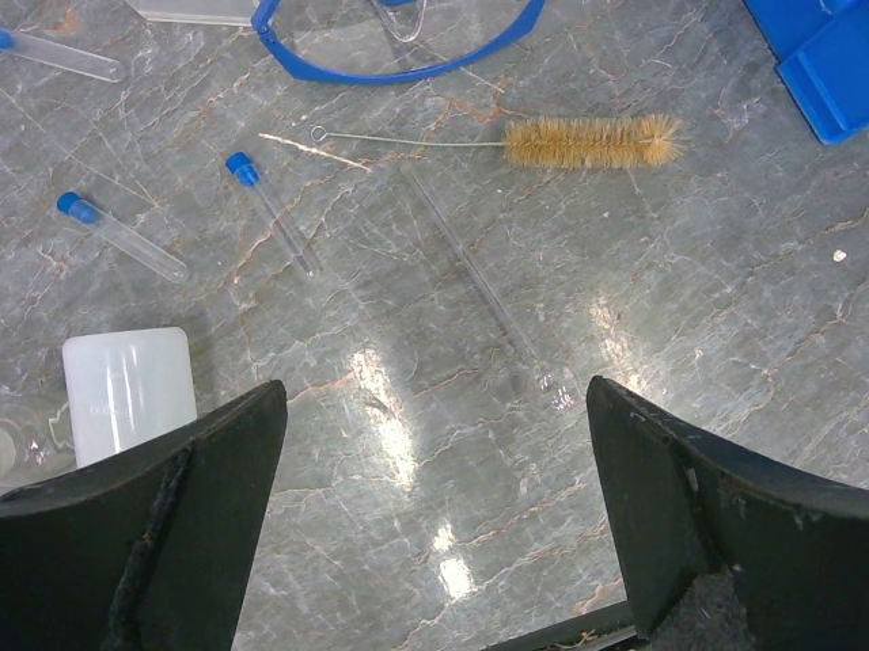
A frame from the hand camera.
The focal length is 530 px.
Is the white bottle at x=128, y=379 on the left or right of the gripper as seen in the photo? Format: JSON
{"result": "left"}
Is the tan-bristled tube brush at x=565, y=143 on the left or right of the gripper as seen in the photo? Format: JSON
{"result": "right"}
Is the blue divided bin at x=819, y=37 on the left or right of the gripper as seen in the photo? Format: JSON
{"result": "right"}
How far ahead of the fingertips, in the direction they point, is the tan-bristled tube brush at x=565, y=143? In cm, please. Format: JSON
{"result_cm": 18}
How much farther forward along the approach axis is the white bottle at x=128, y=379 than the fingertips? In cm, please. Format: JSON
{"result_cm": 7}
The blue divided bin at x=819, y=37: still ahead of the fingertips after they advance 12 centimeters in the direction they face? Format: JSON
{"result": true}
